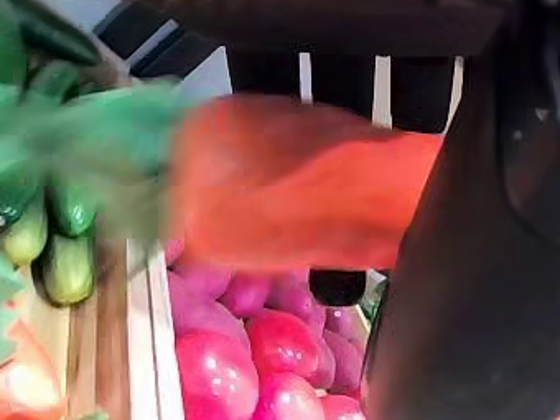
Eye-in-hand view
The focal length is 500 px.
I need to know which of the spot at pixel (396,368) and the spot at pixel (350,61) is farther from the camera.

The spot at pixel (350,61)

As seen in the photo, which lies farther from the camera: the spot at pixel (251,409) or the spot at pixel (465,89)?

The spot at pixel (251,409)

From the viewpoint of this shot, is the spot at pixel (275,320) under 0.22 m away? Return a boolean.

False

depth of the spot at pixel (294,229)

0.096 m

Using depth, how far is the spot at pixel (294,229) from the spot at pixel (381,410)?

0.037 m

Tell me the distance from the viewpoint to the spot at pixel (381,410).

0.093 m

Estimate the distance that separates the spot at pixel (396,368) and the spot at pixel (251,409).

0.318 m

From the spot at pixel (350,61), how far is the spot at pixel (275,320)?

0.408 m

